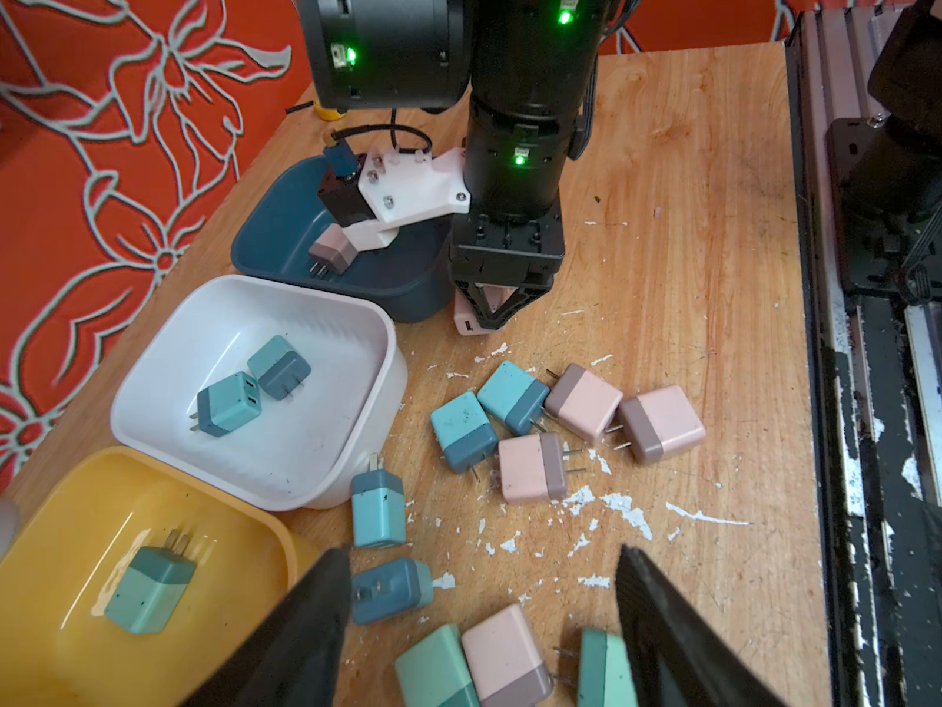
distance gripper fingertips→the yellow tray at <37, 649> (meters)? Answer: 0.43 m
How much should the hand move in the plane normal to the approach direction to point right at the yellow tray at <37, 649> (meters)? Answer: Left by 0.34 m and down by 0.24 m
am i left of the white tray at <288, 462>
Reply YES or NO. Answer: NO
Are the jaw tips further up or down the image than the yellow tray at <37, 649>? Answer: Up
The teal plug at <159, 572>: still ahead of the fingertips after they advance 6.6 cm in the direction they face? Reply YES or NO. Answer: YES
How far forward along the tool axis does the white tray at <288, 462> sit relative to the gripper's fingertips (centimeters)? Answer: 20 cm
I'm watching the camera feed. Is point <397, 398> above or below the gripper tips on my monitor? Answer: Above
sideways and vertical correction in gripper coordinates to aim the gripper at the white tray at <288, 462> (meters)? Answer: Left by 0.17 m and down by 0.16 m
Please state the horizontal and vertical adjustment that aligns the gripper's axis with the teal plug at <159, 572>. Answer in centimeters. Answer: Left by 24 cm and down by 19 cm
